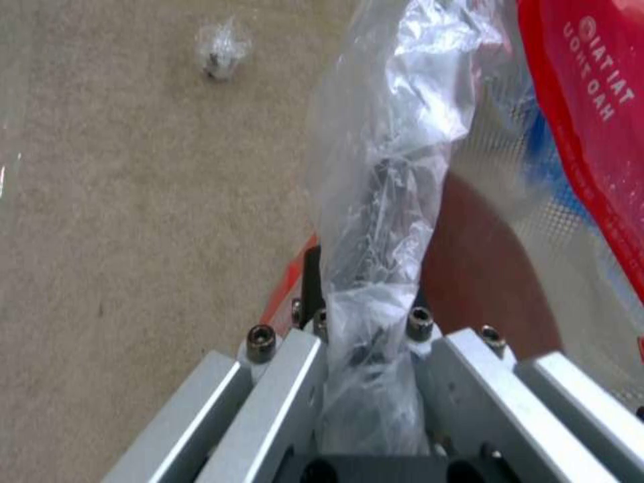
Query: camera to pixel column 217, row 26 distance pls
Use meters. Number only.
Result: 0.555
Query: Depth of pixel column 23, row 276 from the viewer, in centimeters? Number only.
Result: 38.1
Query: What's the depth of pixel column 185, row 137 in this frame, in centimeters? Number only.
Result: 51.7
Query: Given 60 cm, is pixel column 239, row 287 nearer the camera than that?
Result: Yes
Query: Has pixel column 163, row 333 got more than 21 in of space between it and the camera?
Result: No
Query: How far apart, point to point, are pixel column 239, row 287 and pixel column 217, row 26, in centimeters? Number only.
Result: 34.0
